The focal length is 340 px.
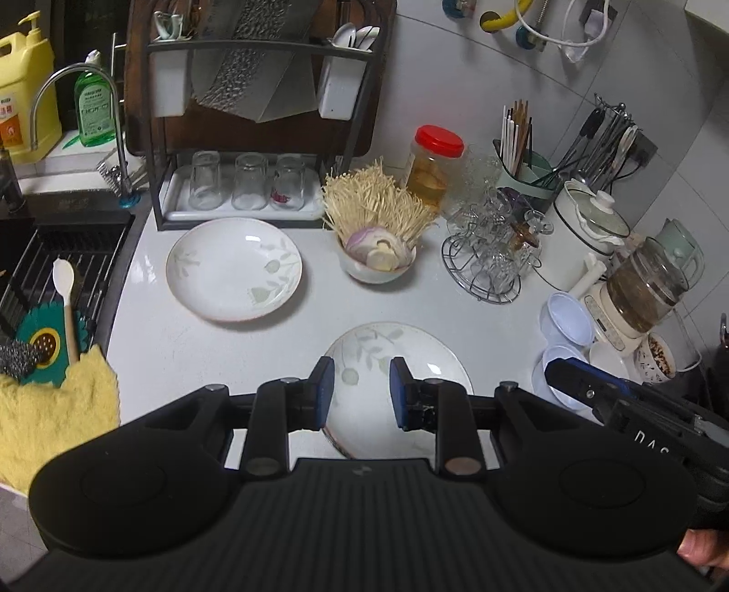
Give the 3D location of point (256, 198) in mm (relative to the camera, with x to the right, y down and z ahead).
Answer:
(-184, -150, 554)

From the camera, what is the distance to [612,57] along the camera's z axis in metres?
0.489

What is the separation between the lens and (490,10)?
1.407ft

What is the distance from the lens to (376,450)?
348 mm

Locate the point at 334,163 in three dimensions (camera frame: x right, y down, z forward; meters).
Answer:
(-0.050, -0.210, 0.559)

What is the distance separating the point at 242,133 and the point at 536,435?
21.61 inches

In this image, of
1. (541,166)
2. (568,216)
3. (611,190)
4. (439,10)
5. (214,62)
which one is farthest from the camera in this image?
(611,190)

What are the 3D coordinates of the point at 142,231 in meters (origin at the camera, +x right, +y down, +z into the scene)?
(-0.356, -0.088, 0.462)

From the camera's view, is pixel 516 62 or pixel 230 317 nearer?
pixel 230 317

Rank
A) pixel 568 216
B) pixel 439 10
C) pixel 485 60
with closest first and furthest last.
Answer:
pixel 439 10
pixel 485 60
pixel 568 216

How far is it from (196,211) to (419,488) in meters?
0.536

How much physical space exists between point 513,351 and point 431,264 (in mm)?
205

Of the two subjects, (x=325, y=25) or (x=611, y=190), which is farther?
(x=611, y=190)

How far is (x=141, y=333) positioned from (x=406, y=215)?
1.326 feet

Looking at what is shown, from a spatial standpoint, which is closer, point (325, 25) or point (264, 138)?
point (325, 25)

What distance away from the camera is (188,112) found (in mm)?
430

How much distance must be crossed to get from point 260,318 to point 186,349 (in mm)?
105

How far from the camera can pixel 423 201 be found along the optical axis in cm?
63.9

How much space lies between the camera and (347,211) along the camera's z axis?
1.521 feet

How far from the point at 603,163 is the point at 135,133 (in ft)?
3.114

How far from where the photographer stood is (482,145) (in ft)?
2.099

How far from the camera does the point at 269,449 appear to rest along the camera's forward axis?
66 mm

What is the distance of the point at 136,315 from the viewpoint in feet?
1.226
